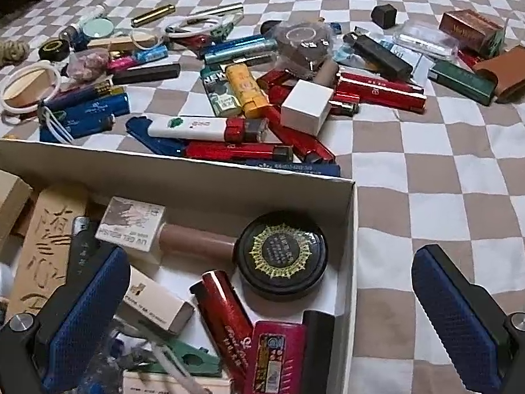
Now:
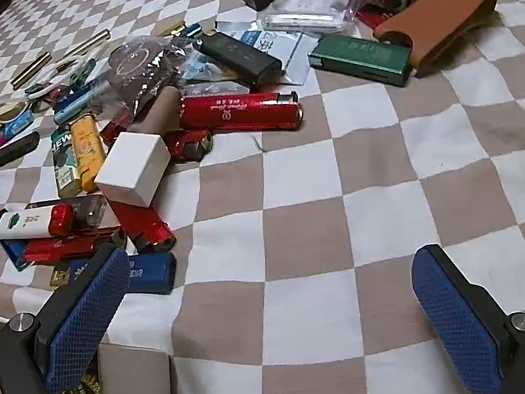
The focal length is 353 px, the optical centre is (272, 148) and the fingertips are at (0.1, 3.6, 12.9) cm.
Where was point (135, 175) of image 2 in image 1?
[319, 110]
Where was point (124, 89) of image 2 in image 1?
[299, 52]
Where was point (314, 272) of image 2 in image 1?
[439, 191]
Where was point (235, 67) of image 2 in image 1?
[379, 62]
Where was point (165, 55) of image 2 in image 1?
[330, 38]
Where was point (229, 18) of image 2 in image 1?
[364, 27]
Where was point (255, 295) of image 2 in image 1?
[402, 200]
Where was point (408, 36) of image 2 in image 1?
[495, 75]
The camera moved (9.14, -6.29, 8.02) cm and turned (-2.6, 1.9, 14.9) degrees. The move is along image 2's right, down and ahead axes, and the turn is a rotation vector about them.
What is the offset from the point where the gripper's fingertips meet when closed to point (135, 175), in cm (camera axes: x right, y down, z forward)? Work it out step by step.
In image 1: (319, 110)
Lens distortion: small
Without the rotation = (319, 110) rotated by (2.6, -1.9, -14.9) degrees = (294, 85)
Shift in x = 294 - 135 = 159 px
Pixels from centre = 294 - 272 = 22 px
Depth = (focal length · move right - pixels from centre · move ahead) / shift = (353 · 9.14 - 22 · 8.02) / 159 = (3226.42 - 176.44) / 159 = 3049.98 / 159 = 19.2 cm
Right of the camera ≈ -7.9 cm
Down from the camera ≈ 1.6 cm
Offset = (right, down, depth) - fingertips = (-7.9, 1.6, 19.2) - (0.1, 3.6, 12.9) = (-8.0, -2.0, 6.3) cm
Would the fingertips close on that exact spot? no
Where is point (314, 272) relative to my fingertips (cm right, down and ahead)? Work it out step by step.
In image 1: (439, 191)
Lens distortion: large, but it has little effect on this depth
Without the rotation = (439, 191) rotated by (2.6, -1.9, -14.9) degrees = (428, 132)
Shift in y = 132 - 272 = -140 px
Pixels from centre = 132 - 148 = -16 px
Depth = (focal length · move down - pixels from centre · move ahead) / shift = (353 · (-6.29) - (-16) · 8.02) / (-140) = (-2220.37 - (-128.32)) / (-140) = -2092.05 / (-140) = 14.9 cm
Right of the camera ≈ 1.8 cm
Down from the camera ≈ 5.5 cm
Offset = (right, down, depth) - fingertips = (1.8, 5.5, 14.9) - (0.1, 3.6, 12.9) = (1.7, 1.9, 2.0) cm
Would the fingertips close on that exact spot? no
